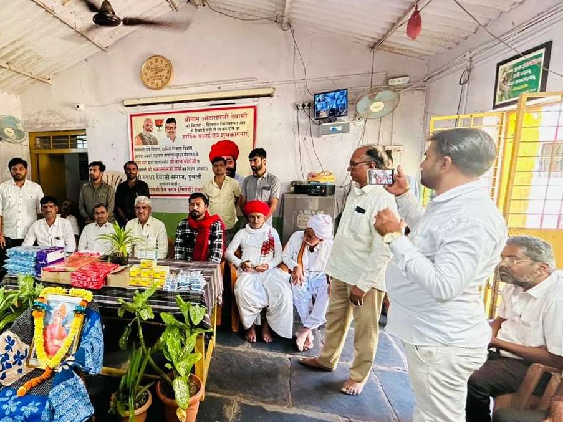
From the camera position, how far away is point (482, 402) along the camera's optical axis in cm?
149

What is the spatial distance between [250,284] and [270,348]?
1.87 ft

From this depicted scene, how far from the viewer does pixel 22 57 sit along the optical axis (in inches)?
146

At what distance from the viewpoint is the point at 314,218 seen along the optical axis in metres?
2.68

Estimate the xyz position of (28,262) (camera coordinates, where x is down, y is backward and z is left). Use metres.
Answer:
(0.36, -1.88, 1.78)

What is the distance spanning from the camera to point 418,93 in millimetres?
3711

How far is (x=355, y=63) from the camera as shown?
3.73m

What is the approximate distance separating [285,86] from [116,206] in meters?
2.85

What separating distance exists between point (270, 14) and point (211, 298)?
3702 mm

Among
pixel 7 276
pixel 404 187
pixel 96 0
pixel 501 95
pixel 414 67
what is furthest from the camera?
pixel 414 67

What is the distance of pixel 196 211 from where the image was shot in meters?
2.58

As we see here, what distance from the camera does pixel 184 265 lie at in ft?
7.22

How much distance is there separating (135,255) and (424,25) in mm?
3714

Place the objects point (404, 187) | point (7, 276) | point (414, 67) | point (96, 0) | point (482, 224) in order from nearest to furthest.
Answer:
point (482, 224) < point (404, 187) < point (7, 276) < point (96, 0) < point (414, 67)

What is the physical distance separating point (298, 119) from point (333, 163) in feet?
2.65

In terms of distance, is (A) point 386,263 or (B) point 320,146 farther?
(B) point 320,146

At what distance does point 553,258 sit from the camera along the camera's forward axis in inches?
55.3

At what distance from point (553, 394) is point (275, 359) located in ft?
5.42

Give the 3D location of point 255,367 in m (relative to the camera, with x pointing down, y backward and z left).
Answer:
(1.23, -2.15, 0.21)

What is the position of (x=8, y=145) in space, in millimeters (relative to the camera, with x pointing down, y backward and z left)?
(-1053, -4274, 4402)

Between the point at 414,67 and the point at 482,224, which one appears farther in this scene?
the point at 414,67

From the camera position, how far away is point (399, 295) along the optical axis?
122 cm

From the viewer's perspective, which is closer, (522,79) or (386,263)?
(386,263)
